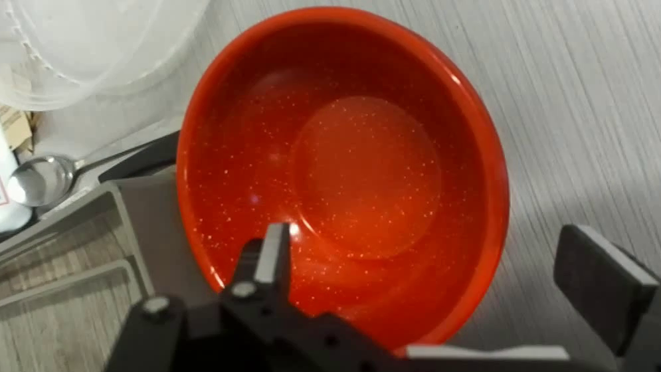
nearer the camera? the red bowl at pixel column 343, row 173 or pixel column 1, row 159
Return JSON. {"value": "red bowl at pixel column 343, row 173"}
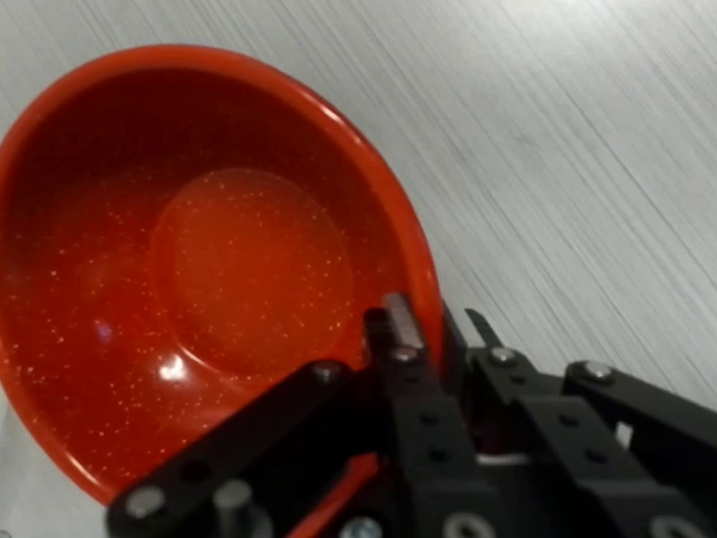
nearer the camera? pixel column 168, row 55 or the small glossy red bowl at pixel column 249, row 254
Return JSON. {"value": "pixel column 168, row 55"}
